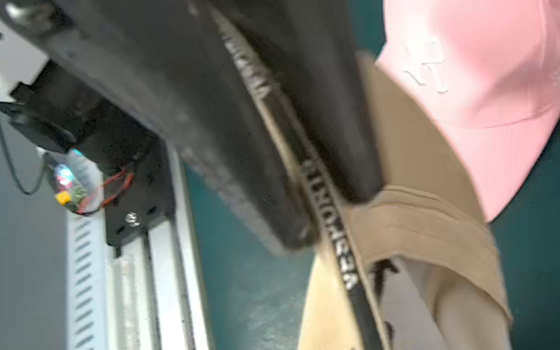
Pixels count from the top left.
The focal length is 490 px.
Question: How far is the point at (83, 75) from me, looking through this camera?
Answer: Roughly 9.7 centimetres from the viewpoint.

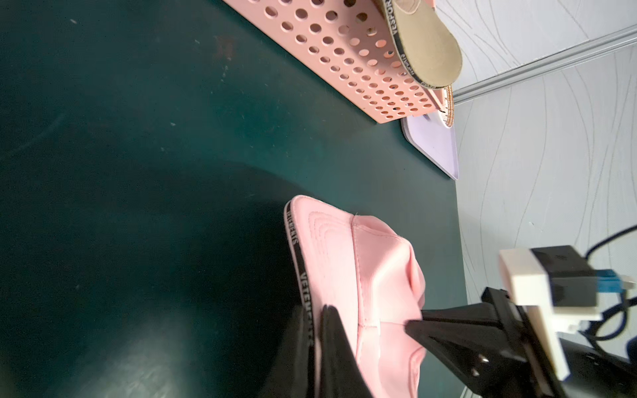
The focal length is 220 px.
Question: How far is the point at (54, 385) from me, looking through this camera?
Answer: Roughly 8.6 centimetres from the viewpoint.

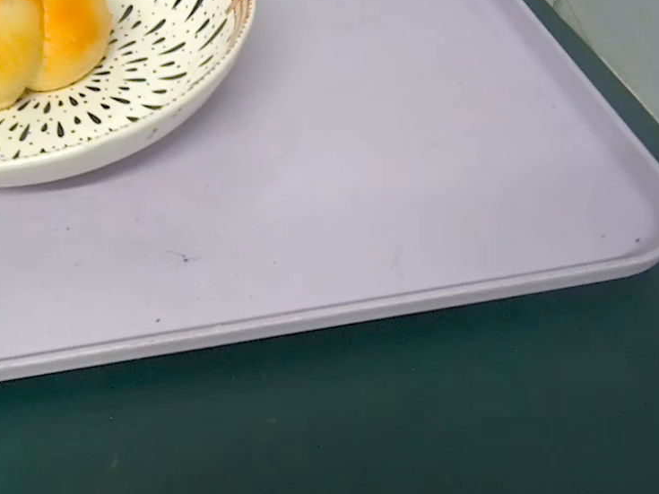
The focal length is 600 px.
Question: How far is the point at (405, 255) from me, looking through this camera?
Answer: Roughly 24.7 centimetres from the viewpoint.

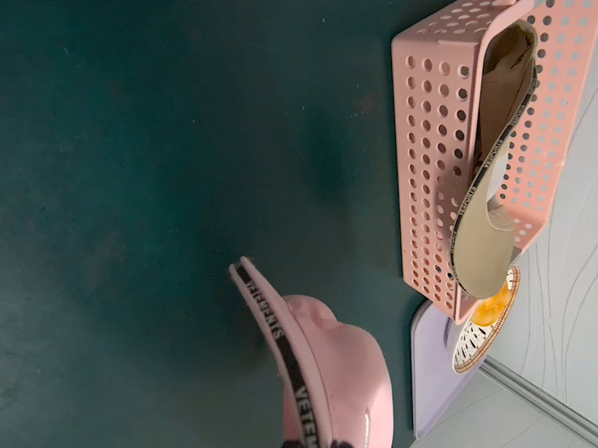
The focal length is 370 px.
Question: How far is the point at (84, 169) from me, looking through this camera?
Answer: Roughly 19.9 centimetres from the viewpoint.

